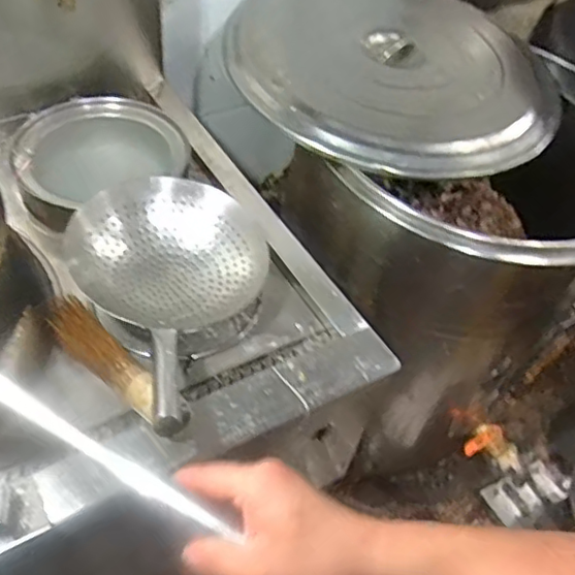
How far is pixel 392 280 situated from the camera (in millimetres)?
1091

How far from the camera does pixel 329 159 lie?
1.034 metres

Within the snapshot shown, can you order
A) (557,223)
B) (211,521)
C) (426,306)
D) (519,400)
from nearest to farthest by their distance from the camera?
(211,521)
(426,306)
(557,223)
(519,400)

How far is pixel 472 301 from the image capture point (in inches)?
41.30

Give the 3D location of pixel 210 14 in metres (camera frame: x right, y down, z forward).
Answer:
(-0.176, -0.596, 1.456)

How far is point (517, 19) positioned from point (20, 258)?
1.537m

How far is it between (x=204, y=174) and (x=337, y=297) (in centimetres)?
38.6

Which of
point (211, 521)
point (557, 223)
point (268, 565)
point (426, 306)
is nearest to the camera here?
point (268, 565)

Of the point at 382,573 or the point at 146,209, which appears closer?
the point at 382,573

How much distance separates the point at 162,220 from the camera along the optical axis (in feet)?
3.407

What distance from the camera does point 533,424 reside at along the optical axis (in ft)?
6.047

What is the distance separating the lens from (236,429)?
79.6cm

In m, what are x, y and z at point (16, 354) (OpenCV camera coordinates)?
(-0.372, 0.091, 0.821)

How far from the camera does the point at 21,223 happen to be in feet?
3.666

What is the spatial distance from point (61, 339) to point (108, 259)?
160 millimetres

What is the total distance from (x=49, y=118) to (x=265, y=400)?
2.207 feet

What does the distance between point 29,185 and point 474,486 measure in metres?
1.330

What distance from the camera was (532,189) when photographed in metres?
1.593

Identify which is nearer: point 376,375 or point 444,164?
point 376,375

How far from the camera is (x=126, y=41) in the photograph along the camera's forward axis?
4.276ft

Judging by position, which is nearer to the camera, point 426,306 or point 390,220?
point 390,220

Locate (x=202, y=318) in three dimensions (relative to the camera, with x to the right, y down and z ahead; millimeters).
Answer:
(-132, 49, 954)

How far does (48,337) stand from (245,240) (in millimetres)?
343
